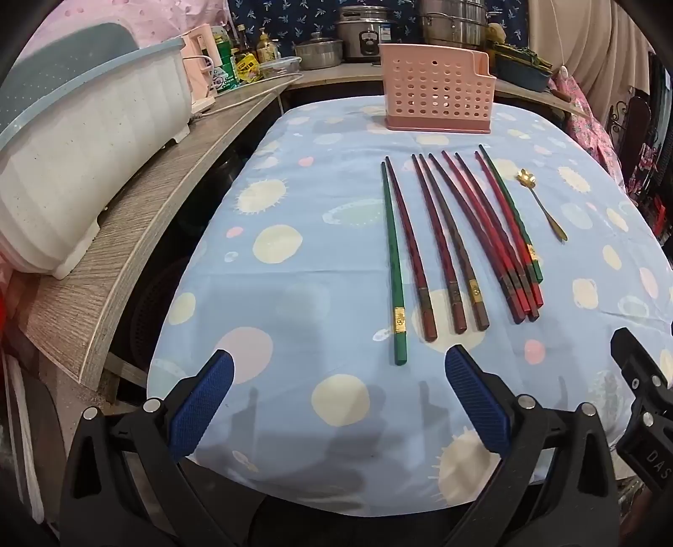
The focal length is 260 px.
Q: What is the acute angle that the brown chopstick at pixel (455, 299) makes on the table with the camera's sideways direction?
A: 87 deg
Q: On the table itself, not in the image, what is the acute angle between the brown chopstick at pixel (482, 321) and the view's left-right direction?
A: 80 deg
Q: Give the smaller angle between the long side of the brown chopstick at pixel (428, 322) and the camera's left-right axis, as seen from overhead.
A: 85 deg
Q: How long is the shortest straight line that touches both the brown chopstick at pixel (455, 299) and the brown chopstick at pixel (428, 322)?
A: 1.2 cm
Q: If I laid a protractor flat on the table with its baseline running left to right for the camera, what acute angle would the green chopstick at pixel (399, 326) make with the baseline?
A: 87 deg
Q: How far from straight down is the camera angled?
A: 38 deg
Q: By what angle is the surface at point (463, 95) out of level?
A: 90 deg
